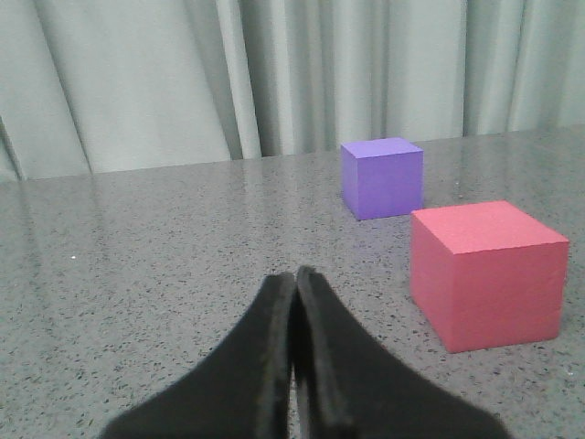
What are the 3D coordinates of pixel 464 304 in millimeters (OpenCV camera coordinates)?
(88, 54, 231)

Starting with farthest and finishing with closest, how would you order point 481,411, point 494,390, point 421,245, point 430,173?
point 430,173
point 421,245
point 494,390
point 481,411

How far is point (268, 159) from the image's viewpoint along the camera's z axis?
2.111ft

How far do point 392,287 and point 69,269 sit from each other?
25.5 cm

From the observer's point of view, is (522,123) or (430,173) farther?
(522,123)

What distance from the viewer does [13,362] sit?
0.26 metres

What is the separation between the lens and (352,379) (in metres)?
0.07

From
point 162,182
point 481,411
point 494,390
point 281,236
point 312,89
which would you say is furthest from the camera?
point 312,89

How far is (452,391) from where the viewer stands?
0.22 m

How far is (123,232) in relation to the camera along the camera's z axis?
428 mm

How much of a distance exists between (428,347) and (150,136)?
50.7 centimetres

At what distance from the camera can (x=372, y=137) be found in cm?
69.3

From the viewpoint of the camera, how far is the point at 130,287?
1.083 feet

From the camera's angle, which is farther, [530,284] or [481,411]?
[530,284]

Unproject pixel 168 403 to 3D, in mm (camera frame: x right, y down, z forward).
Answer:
(-17, 28, 62)

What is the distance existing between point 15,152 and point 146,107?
0.19 meters

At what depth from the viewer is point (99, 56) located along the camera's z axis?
0.60m

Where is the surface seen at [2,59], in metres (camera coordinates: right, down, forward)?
(-0.367, -0.176, 0.570)

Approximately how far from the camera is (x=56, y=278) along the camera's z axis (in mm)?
353

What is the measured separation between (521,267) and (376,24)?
0.51 meters

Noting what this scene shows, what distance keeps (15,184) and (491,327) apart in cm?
62.0

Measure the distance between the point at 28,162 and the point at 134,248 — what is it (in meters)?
0.34

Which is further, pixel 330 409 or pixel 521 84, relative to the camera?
pixel 521 84
